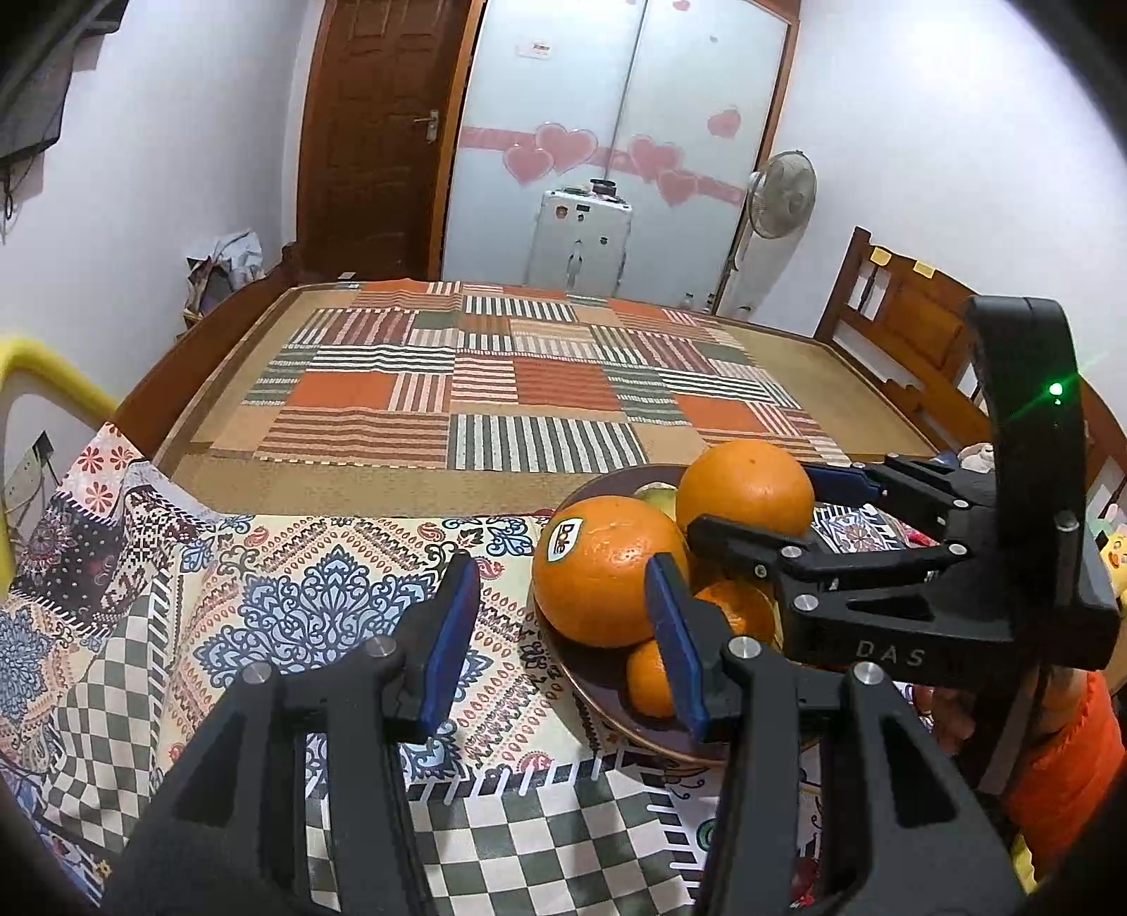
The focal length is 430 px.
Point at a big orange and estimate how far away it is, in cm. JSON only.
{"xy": [596, 545], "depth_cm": 15.9}
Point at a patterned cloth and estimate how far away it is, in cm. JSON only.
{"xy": [459, 376], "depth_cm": 73.6}
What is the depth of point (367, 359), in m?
0.732
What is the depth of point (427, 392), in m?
0.683
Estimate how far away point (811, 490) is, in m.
0.170
